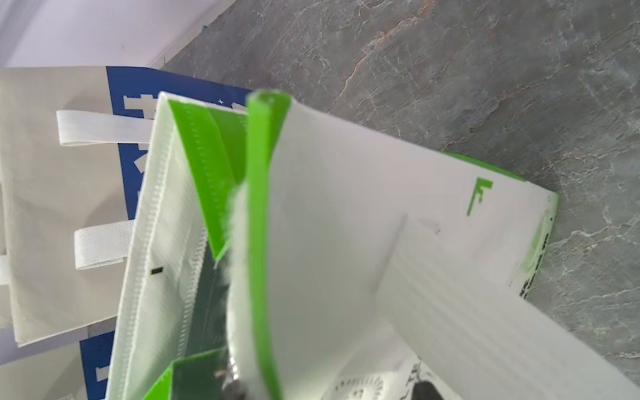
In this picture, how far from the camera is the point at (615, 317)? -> 26cm
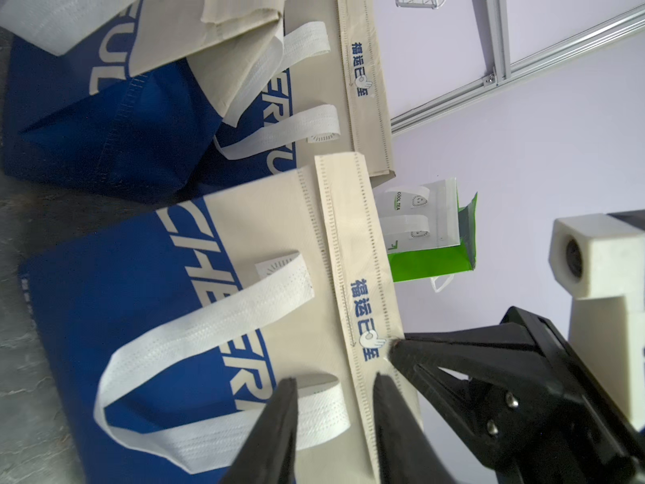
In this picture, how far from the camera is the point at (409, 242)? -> 39cm
